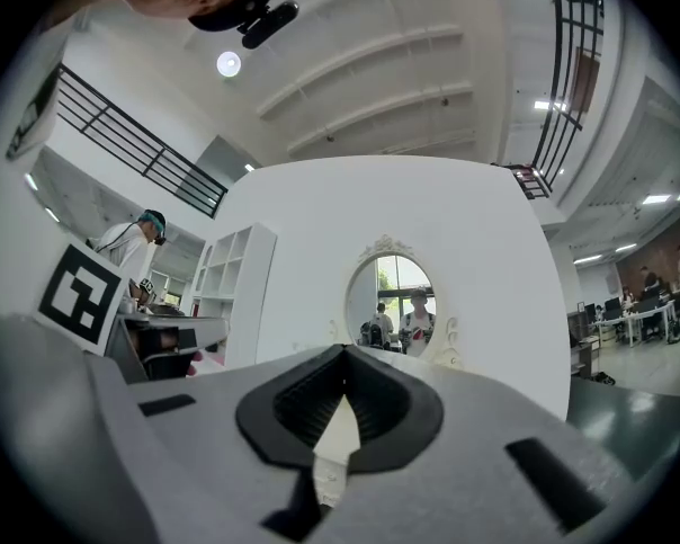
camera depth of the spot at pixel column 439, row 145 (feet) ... 12.1
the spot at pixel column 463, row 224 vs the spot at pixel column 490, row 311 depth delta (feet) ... 0.6
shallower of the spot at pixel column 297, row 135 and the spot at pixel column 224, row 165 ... spot at pixel column 224, row 165
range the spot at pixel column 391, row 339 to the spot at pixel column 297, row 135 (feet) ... 19.4
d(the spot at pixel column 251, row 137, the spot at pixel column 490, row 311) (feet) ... 19.4
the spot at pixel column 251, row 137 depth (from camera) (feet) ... 12.1
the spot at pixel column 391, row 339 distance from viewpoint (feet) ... 2.5
